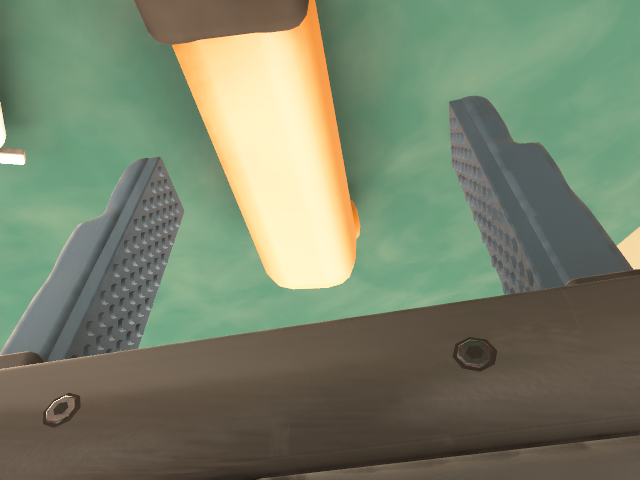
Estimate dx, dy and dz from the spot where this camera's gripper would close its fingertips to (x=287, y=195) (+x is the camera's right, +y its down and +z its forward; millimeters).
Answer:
(-9, 6, 50)

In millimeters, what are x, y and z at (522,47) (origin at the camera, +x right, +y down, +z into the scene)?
(93, -89, 242)

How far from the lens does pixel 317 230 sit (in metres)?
0.22

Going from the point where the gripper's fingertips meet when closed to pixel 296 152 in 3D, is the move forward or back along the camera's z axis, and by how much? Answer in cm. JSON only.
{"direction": "forward", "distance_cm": 3.4}

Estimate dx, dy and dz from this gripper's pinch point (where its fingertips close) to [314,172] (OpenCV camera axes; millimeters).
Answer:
(2, -2, 43)

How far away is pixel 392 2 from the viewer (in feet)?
0.69

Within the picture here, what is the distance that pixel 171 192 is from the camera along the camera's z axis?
0.15 m

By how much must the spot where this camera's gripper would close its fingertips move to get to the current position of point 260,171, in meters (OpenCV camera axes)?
(-0.018, -0.002, 0.041)

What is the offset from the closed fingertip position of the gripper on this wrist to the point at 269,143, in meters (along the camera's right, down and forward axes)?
(-0.014, -0.010, 0.031)

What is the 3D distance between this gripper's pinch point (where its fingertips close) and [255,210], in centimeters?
6.5

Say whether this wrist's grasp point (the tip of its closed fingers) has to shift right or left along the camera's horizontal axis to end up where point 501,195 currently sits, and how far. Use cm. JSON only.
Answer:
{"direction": "right", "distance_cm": 3.9}

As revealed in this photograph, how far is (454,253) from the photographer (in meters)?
0.38

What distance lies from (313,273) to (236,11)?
0.411ft

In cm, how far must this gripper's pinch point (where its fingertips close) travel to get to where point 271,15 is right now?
4.0

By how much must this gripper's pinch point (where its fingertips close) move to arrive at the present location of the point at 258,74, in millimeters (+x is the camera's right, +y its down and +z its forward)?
(-15, -27, 10)

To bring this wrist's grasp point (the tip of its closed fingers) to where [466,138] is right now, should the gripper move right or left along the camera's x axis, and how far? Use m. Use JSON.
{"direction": "right", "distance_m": 0.038}

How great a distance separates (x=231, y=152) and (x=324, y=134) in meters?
0.03

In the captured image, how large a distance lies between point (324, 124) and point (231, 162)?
0.04 meters

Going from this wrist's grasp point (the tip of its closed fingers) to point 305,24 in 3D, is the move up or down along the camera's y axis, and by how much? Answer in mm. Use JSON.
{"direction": "up", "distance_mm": 41}

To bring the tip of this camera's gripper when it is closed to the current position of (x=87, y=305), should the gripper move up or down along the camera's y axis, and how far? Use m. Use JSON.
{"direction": "down", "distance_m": 0.036}
